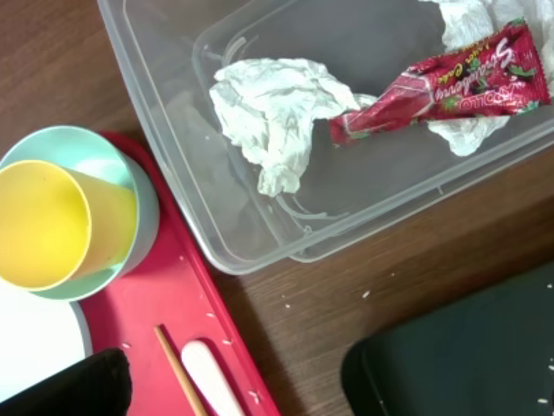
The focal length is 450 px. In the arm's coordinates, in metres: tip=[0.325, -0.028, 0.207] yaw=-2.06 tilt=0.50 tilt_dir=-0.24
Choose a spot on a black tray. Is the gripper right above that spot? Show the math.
Black tray: at (447, 378)
Spot straight below the gripper: (385, 275)
Gap right in the image: about 0.042 m
Gap up in the image: about -0.069 m
Image right, in the arm's axes = (cos(yaw), sin(yaw)) = (cos(-2.06), sin(-2.06)) = (-0.470, -0.883)
Image up, in the arm's axes = (-sin(yaw), cos(yaw)) = (0.883, -0.470)
Move = gap right * image right + gap up * image up = 0.042 * (-0.470, -0.883) + (-0.069) * (0.883, -0.470) = (-0.081, -0.005) m
Goal = tip + move = (0.325, -0.028) + (-0.081, -0.005) = (0.244, -0.033) m
Length of the move = sqrt((-0.081)^2 + (-0.005)^2) = 0.081 m
Lined up (within 0.02 m)? 0.081 >= 0.02, so no
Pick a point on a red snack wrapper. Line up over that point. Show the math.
Red snack wrapper: at (475, 81)
Spot straight below the gripper: (385, 275)
Gap right in the image: about 0.056 m
Gap up in the image: about 0.122 m
Image right, in the arm's axes = (cos(yaw), sin(yaw)) = (cos(-2.06), sin(-2.06)) = (-0.470, -0.883)
Image up, in the arm's axes = (-sin(yaw), cos(yaw)) = (0.883, -0.470)
Move = gap right * image right + gap up * image up = 0.056 * (-0.470, -0.883) + 0.122 * (0.883, -0.470) = (0.081, -0.107) m
Goal = tip + move = (0.325, -0.028) + (0.081, -0.107) = (0.406, -0.135) m
Length of the move = sqrt(0.081^2 + (-0.107)^2) = 0.134 m
Lined up to begin with (within 0.02 m)? 0.134 >= 0.02, so no
